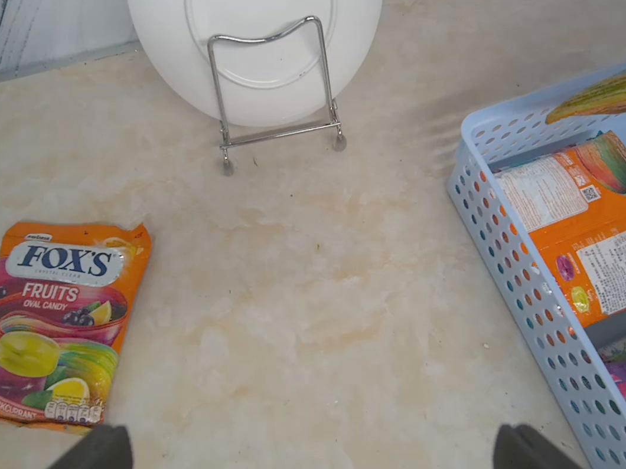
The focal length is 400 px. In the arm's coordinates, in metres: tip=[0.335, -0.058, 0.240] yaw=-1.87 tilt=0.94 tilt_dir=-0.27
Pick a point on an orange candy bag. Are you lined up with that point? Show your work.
Orange candy bag: at (35, 371)
Where the gripper would land, going straight down: (309, 428)
Offset right in the picture ≈ -0.206 m
Offset up in the picture ≈ 0.036 m
Picture right, in the arm's axes = (cos(yaw), sin(yaw)) = (cos(-1.87), sin(-1.87)) = (-0.295, -0.956)
Picture up, in the arm's axes = (-sin(yaw), cos(yaw)) = (0.956, -0.295)
Move = offset right × picture right + offset up × picture up = -0.206 × (-0.295, -0.956) + 0.036 × (0.956, -0.295) = (0.095, 0.186) m
Target = tip + move = (0.335, -0.058) + (0.095, 0.186) = (0.430, 0.128) m
Length of the move = √(0.095² + 0.186²) = 0.209 m
Lined up (within 0.02 m)? 0.209 ≥ 0.02, so no
